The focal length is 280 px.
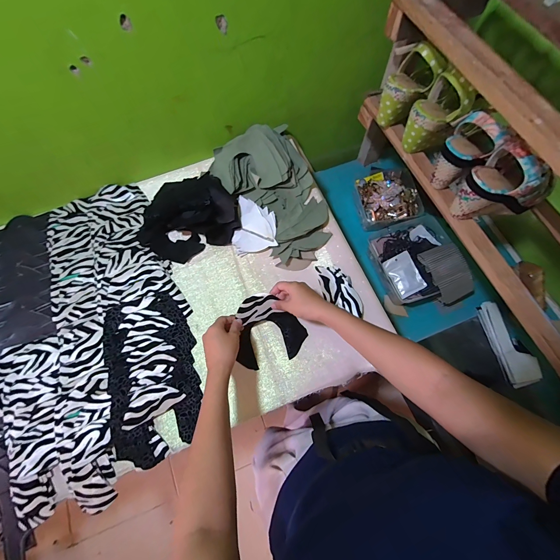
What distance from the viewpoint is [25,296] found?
1.942 feet

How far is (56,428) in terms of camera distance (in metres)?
0.503

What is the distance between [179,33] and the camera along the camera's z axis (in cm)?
48.0

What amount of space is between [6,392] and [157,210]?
0.443 metres

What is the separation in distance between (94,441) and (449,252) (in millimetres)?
818

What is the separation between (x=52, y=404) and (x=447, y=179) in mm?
832

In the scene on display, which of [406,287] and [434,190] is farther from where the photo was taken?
[406,287]

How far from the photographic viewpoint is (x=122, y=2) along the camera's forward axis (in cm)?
43.1

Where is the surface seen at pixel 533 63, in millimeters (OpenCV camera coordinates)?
(541, -463, 604)

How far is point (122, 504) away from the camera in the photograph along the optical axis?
1.227m

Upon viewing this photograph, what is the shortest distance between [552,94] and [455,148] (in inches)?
14.04

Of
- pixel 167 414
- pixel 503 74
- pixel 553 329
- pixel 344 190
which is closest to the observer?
pixel 503 74

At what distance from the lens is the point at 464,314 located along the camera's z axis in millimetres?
705

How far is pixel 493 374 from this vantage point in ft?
2.169

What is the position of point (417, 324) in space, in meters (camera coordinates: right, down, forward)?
(0.346, 0.110, 0.709)

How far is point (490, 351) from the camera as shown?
26.49 inches

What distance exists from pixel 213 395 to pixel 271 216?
402 millimetres

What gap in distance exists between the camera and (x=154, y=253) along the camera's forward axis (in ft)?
2.064

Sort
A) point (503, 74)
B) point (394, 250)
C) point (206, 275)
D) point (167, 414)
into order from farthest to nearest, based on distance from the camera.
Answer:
point (394, 250) → point (206, 275) → point (167, 414) → point (503, 74)

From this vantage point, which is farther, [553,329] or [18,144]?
[18,144]

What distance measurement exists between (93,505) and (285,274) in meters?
0.537

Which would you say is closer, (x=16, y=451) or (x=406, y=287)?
(x=16, y=451)

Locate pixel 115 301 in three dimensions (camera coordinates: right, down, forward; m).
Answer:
(-0.344, 0.044, 0.589)
